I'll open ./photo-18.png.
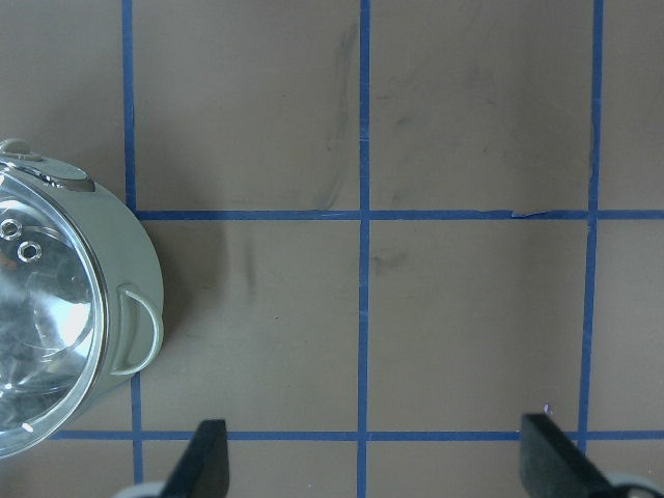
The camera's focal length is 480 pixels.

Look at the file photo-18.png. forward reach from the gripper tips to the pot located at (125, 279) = 0.248m
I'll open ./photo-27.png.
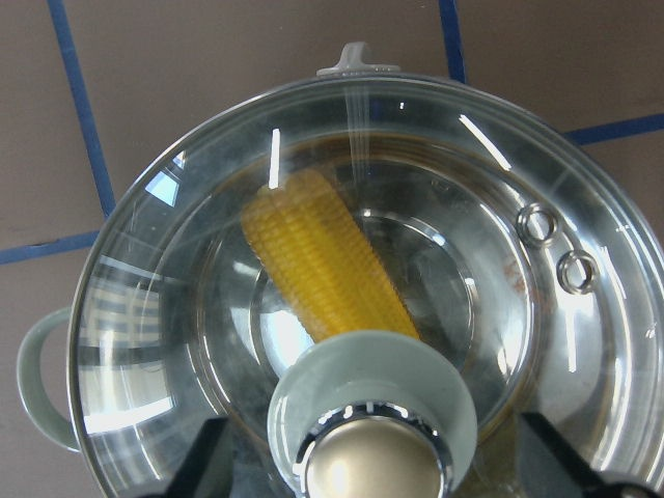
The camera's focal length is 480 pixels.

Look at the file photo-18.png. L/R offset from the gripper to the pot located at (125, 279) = 0.189m to the left
